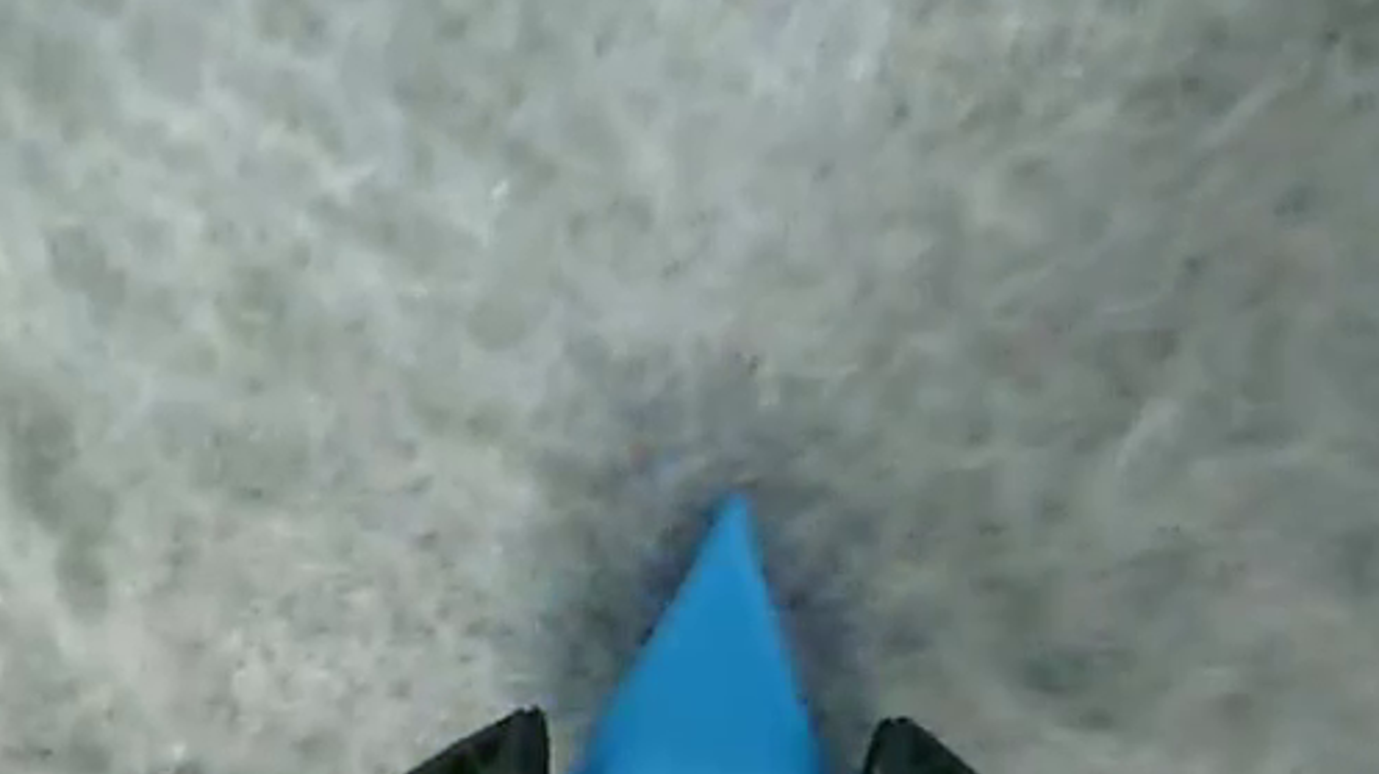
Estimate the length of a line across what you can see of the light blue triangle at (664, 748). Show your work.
Real size ≈ 2.3 cm
Opposite edges: (578, 770), (807, 713)
Size in the image = √((807 − 578)² + (770 − 713)²) = 236 px
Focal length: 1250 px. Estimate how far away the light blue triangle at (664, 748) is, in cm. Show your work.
Distance from the camera = focal length × real size ÷ size in the image = 1250 × 2.3 ÷ 236 = 12.2 cm
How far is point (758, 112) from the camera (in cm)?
10.8
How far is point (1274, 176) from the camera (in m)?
0.11
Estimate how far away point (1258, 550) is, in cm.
12.1
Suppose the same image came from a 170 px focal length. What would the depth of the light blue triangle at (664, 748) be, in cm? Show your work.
Distance from the camera = focal length × real size ÷ size in the image = 170 × 2.3 ÷ 236 = 1.7 cm
